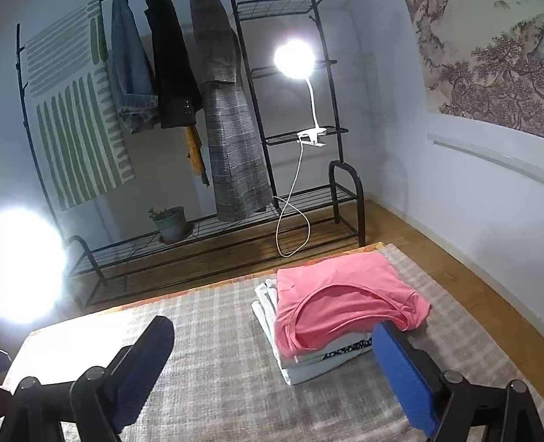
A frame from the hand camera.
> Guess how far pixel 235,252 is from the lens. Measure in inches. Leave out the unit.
55.0
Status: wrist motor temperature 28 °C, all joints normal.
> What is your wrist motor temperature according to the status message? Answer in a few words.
28 °C
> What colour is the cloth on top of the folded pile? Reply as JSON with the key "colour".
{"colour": "pink"}
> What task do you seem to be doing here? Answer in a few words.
Folding or stacking cloth items
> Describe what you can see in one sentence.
A folded pile of cloth sits on a checked surface in front of a black metal rack with hanging fabrics, a small potted plant and a lit lamp, with gripper fingers at the bottom of the view.
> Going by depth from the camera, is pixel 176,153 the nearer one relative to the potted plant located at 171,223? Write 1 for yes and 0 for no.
0
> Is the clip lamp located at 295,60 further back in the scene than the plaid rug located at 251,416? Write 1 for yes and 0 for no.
1
